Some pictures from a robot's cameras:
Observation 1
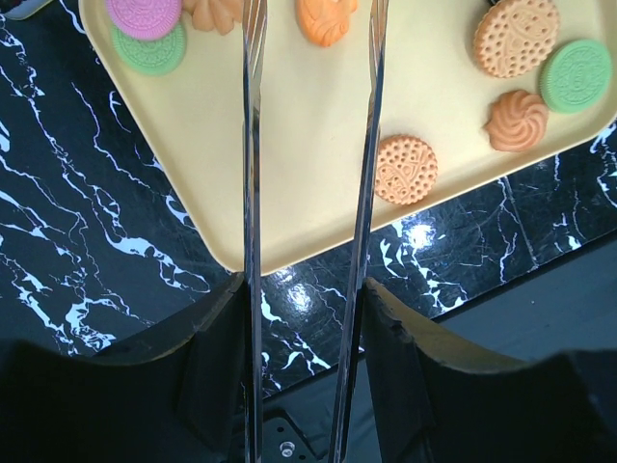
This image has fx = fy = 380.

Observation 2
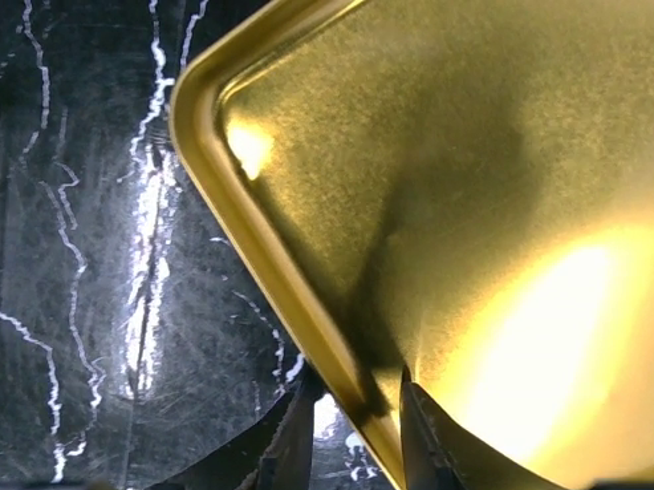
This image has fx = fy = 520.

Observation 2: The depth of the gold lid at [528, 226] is 13.1 centimetres.
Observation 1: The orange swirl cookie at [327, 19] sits 16.6 centimetres from the gripper's fingertips.
